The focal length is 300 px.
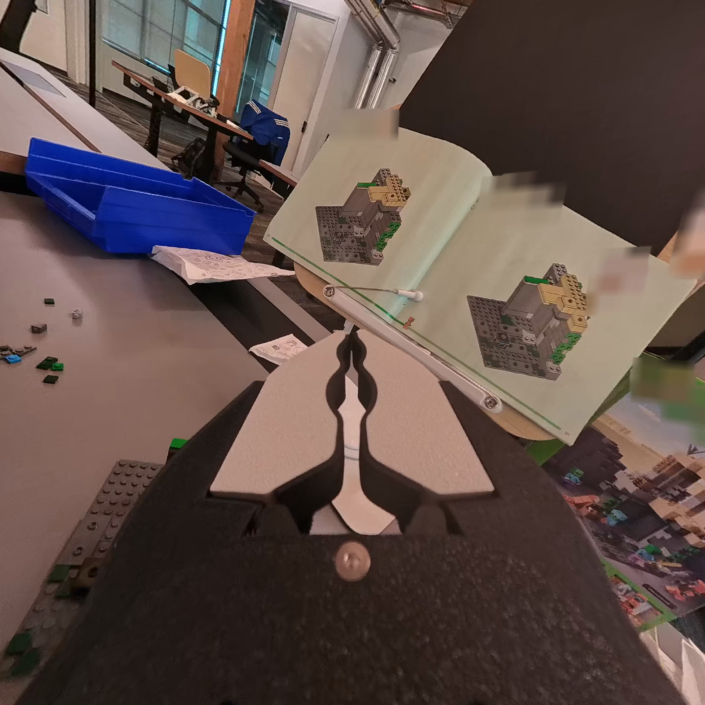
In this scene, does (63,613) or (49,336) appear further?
(49,336)

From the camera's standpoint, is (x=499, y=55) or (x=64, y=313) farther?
(x=64, y=313)

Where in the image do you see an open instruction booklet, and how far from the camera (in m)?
(438,267), 0.294 m

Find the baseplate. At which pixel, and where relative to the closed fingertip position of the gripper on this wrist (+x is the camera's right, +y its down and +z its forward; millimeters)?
(114, 495), offset (-188, 122, 90)

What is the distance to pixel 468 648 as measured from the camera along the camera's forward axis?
0.04 m

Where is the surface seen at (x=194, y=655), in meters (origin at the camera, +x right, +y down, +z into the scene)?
(-0.021, 0.041, 0.040)

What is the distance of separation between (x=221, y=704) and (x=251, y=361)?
0.42 metres

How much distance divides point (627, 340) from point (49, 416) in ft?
1.67

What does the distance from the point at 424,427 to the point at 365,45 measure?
19.905 feet

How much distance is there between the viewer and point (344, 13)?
12.655 feet

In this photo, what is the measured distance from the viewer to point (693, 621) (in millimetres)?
1482

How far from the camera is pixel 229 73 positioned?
3454mm

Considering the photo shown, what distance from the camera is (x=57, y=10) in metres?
4.63

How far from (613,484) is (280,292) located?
616 millimetres

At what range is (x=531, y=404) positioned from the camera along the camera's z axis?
267mm

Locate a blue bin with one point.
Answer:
(134, 205)

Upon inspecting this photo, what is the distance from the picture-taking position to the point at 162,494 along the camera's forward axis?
6.3cm

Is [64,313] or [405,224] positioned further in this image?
[64,313]

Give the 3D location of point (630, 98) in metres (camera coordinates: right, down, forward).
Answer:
(0.250, -0.228, 0.266)

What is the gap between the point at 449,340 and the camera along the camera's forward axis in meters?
0.28
